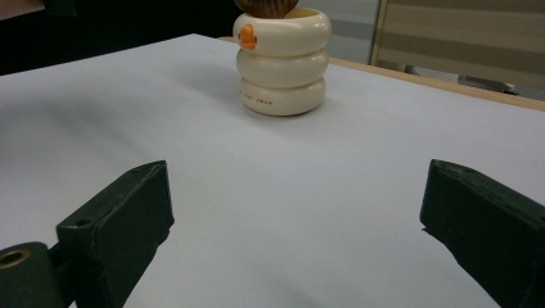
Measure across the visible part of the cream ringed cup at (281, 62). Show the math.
Actual span ≈ 9.7 cm
Edges: (236, 66), (327, 59)
Span in pixels = √((327 - 236)² + (66 - 59)²) = 91 px
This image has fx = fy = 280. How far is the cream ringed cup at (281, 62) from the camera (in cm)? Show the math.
Depth = focal length × actual span / span in pixels = 280 × 9.7 / 91 = 29.8 cm
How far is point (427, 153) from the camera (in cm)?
25.2
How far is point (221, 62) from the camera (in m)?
0.48
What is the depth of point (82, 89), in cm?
39.0
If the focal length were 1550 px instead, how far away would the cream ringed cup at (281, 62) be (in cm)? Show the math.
Depth = focal length × actual span / span in pixels = 1550 × 9.7 / 91 = 165.2 cm
